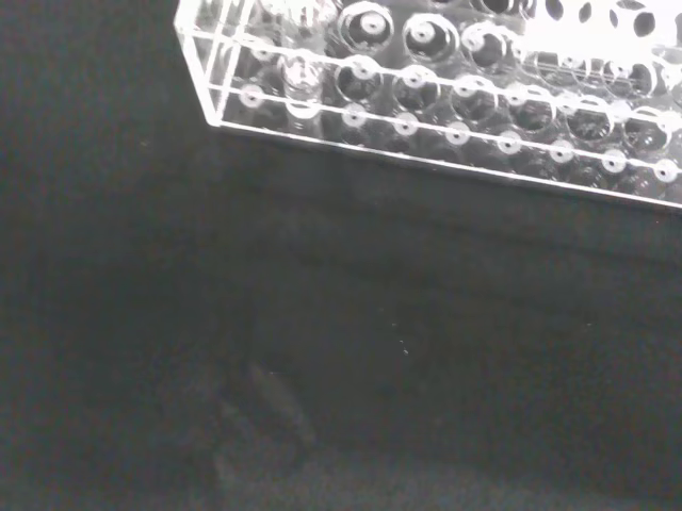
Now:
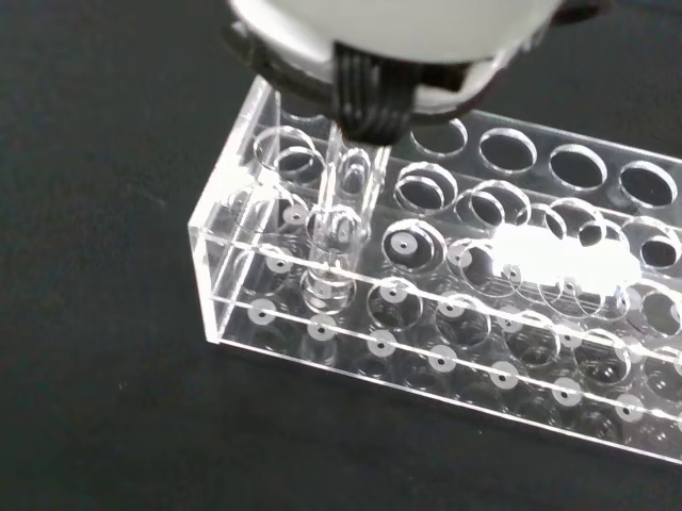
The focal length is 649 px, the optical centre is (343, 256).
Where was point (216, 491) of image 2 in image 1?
[233, 238]
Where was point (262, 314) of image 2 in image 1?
[252, 98]
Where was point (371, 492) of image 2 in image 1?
[352, 233]
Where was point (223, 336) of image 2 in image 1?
[222, 120]
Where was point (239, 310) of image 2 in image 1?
[232, 95]
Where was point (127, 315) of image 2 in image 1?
[142, 107]
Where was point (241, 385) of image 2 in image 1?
[243, 159]
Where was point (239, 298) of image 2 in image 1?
[231, 85]
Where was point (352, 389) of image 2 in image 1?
[334, 156]
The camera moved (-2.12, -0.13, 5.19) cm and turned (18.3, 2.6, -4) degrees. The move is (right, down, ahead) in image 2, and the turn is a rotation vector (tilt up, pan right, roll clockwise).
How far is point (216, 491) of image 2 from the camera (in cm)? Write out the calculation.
In image 1: (233, 238)
Lens distortion: small
With the camera's turn undone = (233, 238) rotated by (-18.3, -2.6, 4) degrees = (191, 442)
Disparity in y = 442 − 491 = -49 px
Pixels from centre = 442 − 256 = 186 px
Depth = (focal length × move down − pixels from centre × move ahead) / disparity = (649 × (-0.13) − 186 × 5.19) / (-49) = (-84.37 − 965.34) / (-49) = -1049.71 / (-49) = 21.4 cm
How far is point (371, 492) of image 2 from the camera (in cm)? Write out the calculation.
In image 1: (352, 233)
Lens distortion: small
With the camera's turn undone = (352, 233) rotated by (-18.3, -2.6, 4) degrees = (316, 445)
Disparity in x = 316 − 371 = -55 px
Pixels from centre = 316 − 343 = -27 px
Depth = (focal length × move right − pixels from centre × move ahead) / disparity = (649 × (-2.12) − (-27) × 5.19) / (-55) = (-1375.88 − (-140.13)) / (-55) = -1235.75 / (-55) = 22.5 cm
